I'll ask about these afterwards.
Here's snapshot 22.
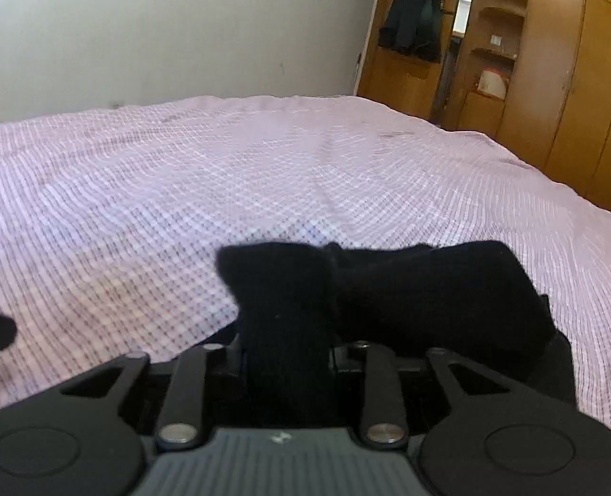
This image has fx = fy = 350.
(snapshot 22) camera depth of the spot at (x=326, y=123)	34.3 inches
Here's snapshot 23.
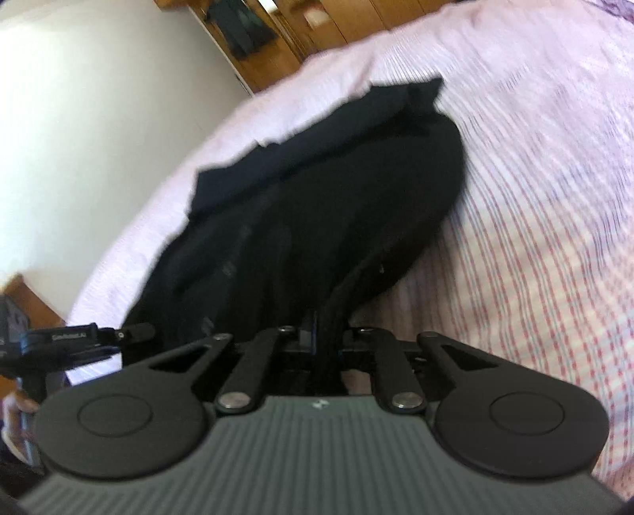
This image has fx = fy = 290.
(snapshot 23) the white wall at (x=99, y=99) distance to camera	70.0 inches
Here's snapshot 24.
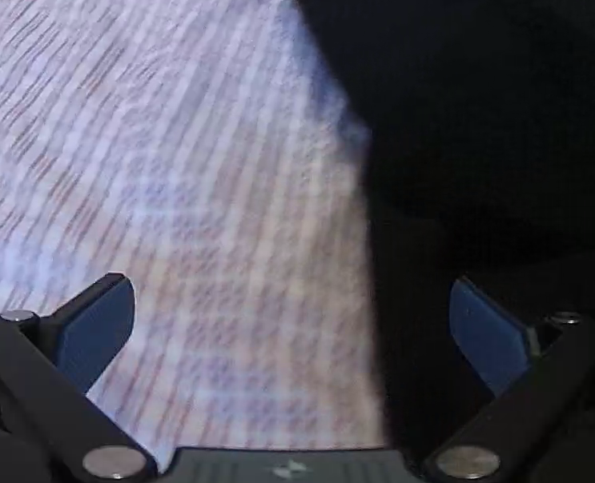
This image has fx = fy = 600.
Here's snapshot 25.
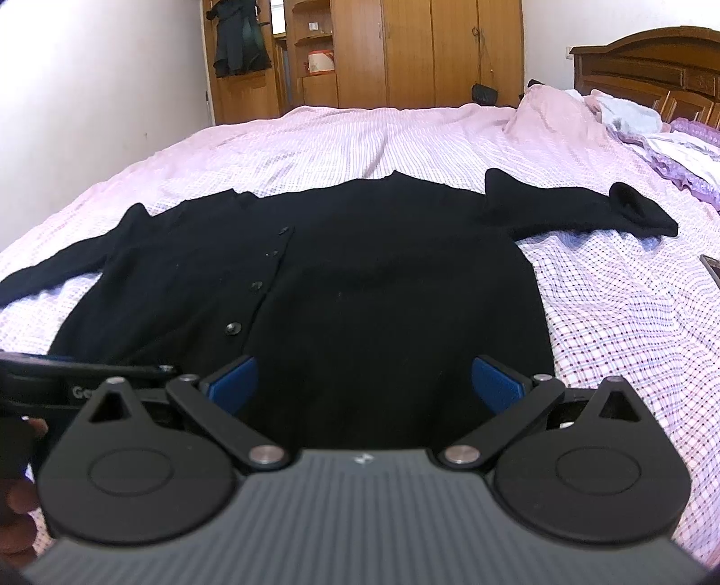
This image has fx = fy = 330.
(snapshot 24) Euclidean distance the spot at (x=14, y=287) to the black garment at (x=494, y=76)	9.1 inches
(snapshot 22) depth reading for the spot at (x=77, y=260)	9.6 inches
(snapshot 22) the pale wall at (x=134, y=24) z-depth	59.8 inches
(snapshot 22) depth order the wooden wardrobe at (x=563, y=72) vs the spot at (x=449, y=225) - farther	the wooden wardrobe at (x=563, y=72)
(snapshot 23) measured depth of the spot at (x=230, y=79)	132.7 inches
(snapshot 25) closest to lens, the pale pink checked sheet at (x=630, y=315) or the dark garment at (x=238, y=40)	the pale pink checked sheet
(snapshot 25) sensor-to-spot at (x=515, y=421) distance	2.7 inches
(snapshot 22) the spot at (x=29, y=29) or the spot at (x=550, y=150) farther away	the spot at (x=550, y=150)
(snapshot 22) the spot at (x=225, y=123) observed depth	26.5 inches
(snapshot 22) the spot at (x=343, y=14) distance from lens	112.1 inches
